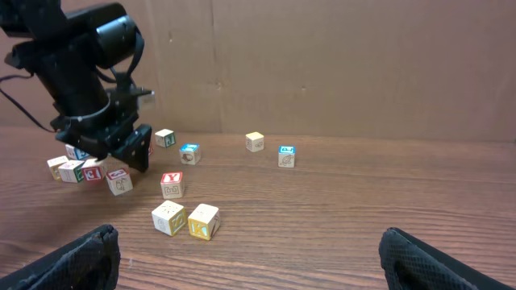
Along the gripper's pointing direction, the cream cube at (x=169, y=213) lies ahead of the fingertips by 195 millimeters.
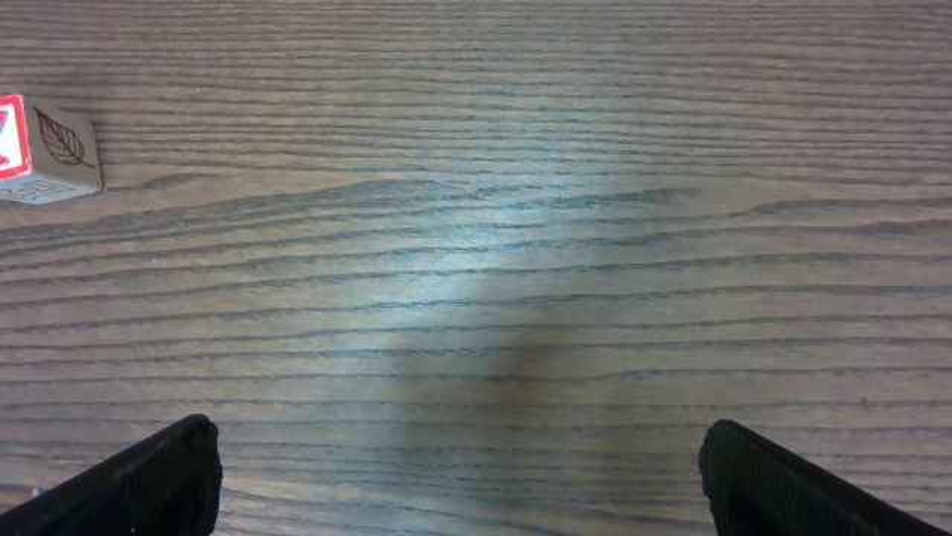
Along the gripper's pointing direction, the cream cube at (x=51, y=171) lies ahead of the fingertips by 101 millimeters.
